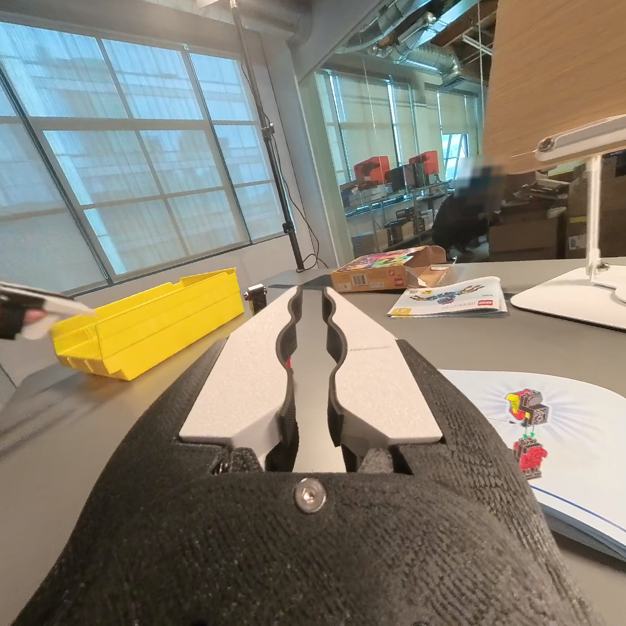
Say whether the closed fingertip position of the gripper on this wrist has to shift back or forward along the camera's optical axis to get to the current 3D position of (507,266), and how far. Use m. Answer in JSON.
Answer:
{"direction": "forward", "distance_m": 0.296}

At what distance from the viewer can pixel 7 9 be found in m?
1.931

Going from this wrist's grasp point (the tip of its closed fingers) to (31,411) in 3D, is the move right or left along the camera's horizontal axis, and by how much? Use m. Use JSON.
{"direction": "left", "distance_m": 0.430}

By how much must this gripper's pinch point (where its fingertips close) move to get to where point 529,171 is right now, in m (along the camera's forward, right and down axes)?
(0.136, 0.239, -0.143)

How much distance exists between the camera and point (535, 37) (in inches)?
10.74

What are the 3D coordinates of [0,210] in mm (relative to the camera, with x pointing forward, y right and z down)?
(2020, -2404, -789)

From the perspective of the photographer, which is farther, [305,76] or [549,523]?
[305,76]

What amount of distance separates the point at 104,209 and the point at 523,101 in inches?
122.36

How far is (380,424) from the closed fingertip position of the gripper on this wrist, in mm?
98

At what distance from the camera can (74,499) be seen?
0.212 m

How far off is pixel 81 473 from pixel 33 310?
22.4cm

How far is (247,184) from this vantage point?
3.276 m

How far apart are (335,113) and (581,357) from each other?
4913 millimetres

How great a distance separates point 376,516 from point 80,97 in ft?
11.589

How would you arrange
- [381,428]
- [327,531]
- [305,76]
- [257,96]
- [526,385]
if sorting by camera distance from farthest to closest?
1. [305,76]
2. [257,96]
3. [526,385]
4. [381,428]
5. [327,531]

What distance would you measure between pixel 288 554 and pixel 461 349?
0.888 ft

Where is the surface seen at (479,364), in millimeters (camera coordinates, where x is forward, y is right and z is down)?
(238, 151, 46)

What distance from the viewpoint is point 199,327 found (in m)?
0.506

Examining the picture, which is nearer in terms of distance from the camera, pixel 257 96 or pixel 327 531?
pixel 327 531

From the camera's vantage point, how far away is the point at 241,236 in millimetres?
3264

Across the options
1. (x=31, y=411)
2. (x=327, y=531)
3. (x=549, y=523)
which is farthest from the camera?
(x=31, y=411)

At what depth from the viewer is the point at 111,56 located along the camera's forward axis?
2358mm

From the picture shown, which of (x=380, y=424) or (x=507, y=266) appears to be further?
(x=507, y=266)

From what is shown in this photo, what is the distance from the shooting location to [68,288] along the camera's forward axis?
7.519ft

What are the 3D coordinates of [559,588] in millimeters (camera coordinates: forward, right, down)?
(42, 40, 44)

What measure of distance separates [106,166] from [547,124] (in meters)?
3.225

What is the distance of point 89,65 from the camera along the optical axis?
7.466 feet
